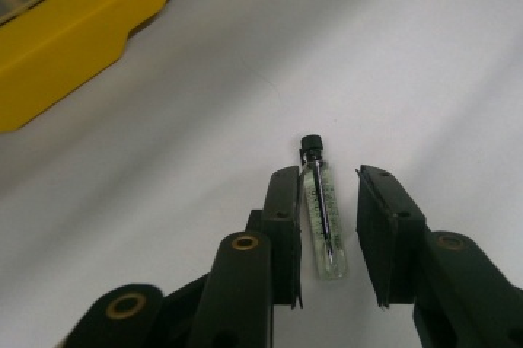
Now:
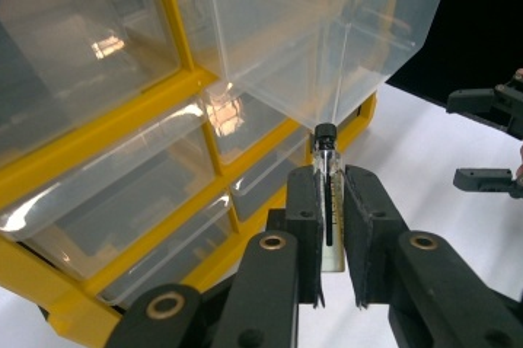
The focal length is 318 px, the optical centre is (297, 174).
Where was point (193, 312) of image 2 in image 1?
on the gripper
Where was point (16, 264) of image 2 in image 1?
out of view
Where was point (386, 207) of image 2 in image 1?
on the gripper
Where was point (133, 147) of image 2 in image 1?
out of view
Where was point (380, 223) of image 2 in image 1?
on the gripper
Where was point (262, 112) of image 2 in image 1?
out of view
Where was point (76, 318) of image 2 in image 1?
out of view
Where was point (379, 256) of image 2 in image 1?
on the gripper
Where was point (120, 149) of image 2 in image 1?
out of view
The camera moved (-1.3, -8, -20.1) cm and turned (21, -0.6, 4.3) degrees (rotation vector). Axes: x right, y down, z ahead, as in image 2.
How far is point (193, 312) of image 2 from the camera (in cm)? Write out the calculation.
Match in image 1: it moves with the camera, so can't triangulate
Depth by eye ≈ 5.5 cm
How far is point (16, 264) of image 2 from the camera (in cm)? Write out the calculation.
Match in image 1: out of view, so can't triangulate
Depth by eye ≈ 15.2 cm
